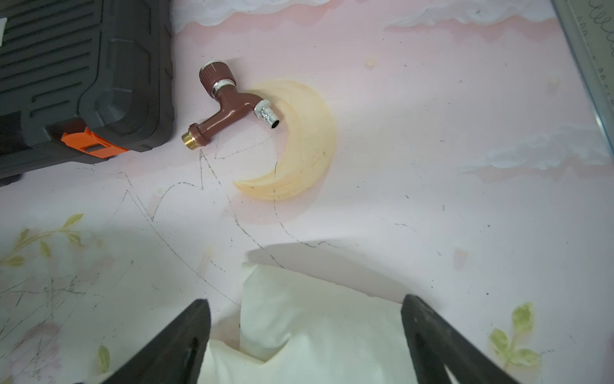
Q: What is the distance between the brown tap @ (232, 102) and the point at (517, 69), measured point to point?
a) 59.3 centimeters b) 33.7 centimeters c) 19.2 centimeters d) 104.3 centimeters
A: b) 33.7 centimeters
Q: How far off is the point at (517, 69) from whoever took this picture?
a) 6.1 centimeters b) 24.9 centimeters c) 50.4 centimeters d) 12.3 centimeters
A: b) 24.9 centimeters
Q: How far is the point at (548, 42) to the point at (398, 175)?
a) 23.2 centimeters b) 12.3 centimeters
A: a) 23.2 centimeters
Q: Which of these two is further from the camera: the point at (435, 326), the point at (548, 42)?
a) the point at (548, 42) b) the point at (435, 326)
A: a) the point at (548, 42)
